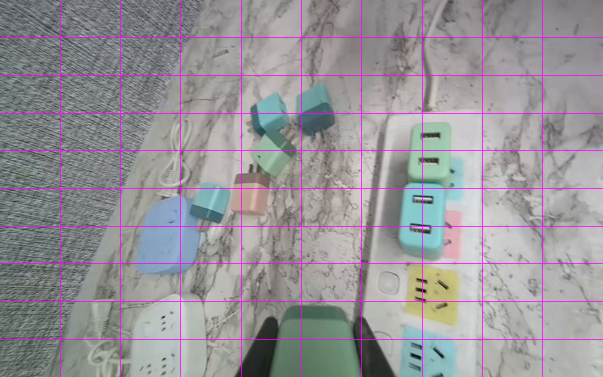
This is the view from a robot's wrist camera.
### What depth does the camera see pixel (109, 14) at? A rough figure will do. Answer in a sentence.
The estimated depth of pixel (109, 14) from the camera is 20 inches.

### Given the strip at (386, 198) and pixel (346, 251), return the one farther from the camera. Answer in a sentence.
Out of the strip at (386, 198) and pixel (346, 251), the one further from the camera is pixel (346, 251).

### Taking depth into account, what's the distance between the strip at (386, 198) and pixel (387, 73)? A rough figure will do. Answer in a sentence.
The segment joining the strip at (386, 198) and pixel (387, 73) has a length of 6 inches.

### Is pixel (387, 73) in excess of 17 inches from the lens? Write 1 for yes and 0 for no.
0

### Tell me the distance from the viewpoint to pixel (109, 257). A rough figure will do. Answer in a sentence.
The distance from the camera to pixel (109, 257) is 18 inches.

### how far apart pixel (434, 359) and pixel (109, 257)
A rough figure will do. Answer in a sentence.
The straight-line distance between pixel (434, 359) and pixel (109, 257) is 21 inches.

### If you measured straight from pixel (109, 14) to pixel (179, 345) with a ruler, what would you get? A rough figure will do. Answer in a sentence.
The real-world distance between pixel (109, 14) and pixel (179, 345) is approximately 23 inches.

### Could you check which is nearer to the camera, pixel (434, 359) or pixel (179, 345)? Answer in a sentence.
Between pixel (434, 359) and pixel (179, 345), the one that comes first in depth is pixel (434, 359).

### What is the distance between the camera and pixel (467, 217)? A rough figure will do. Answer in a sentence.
From the look of it, pixel (467, 217) is 7 inches from the camera.

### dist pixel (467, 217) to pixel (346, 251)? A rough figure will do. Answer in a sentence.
The estimated distance from pixel (346, 251) to pixel (467, 217) is 4 inches.

